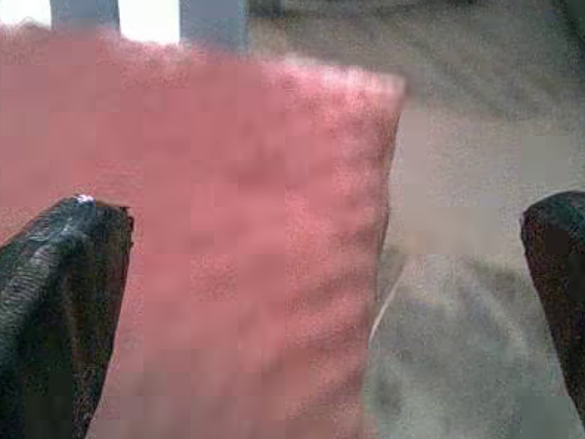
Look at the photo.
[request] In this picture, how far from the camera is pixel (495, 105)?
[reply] 39.3 inches
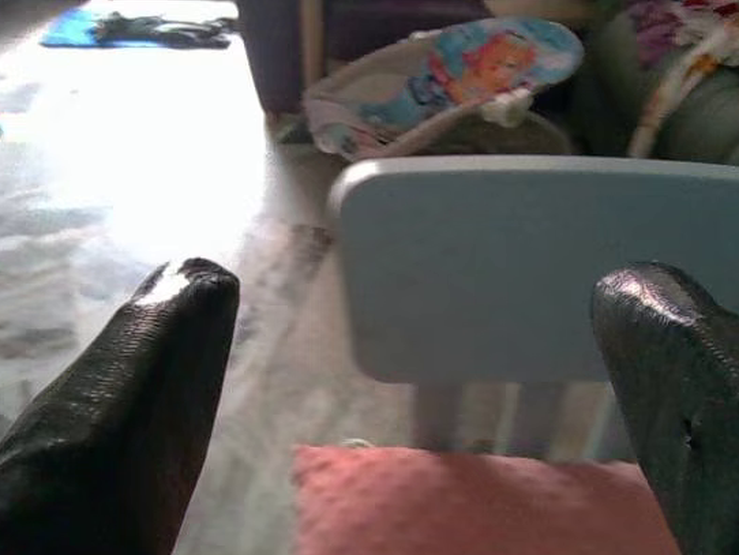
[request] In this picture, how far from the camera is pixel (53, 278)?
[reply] 45.8 inches
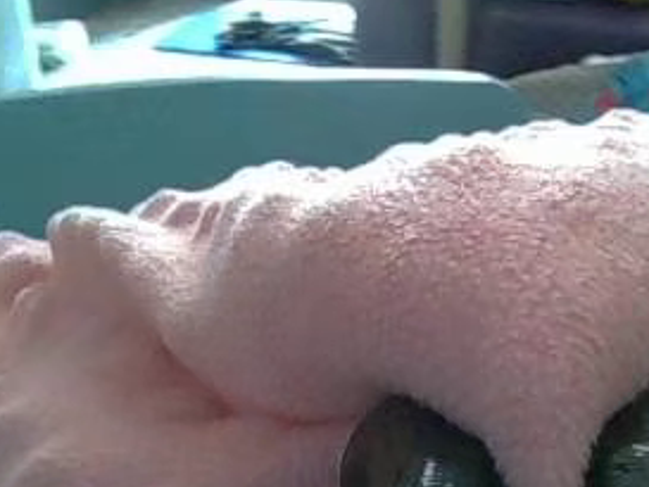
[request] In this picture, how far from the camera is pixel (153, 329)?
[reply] 4.9 inches
